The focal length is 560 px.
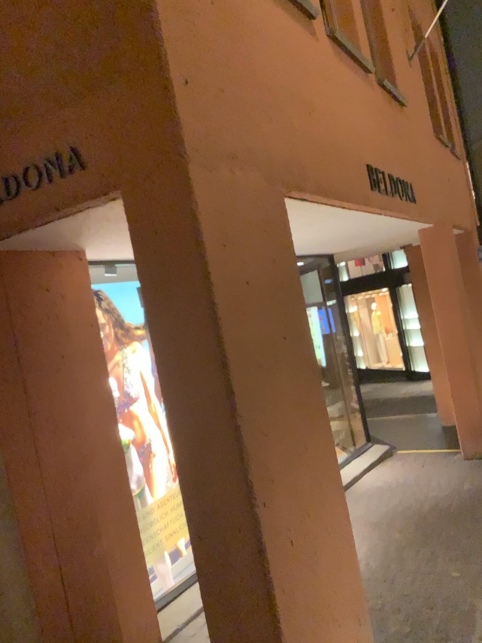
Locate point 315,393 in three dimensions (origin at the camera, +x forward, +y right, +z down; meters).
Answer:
(2.30, 0.31, 0.30)

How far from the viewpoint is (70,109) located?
1962 millimetres

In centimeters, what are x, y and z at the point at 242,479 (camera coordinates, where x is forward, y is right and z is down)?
(179, 0, 51)

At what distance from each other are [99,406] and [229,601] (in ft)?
4.41

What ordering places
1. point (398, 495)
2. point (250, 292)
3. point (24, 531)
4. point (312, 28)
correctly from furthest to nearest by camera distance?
point (398, 495), point (312, 28), point (24, 531), point (250, 292)

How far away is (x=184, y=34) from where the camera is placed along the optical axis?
1882 millimetres

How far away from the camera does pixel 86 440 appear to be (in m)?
2.79

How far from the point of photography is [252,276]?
2.04m

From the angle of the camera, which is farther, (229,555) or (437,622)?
(437,622)

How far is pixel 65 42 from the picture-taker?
6.36ft

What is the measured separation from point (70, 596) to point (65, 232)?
166 cm

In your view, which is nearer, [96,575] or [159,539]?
[96,575]

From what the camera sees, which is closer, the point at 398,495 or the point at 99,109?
the point at 99,109

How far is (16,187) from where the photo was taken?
84.6 inches

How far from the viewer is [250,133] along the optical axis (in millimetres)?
2227

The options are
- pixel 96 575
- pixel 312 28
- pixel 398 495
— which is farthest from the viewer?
pixel 398 495

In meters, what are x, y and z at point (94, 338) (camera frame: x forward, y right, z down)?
(2.95, -0.78, 0.09)

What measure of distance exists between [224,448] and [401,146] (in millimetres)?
3738

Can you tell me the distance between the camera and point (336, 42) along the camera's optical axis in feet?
11.4

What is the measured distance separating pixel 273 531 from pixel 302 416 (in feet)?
1.51

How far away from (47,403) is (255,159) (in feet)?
4.81

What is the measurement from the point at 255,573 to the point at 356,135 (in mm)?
2804

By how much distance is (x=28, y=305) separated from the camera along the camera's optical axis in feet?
8.47
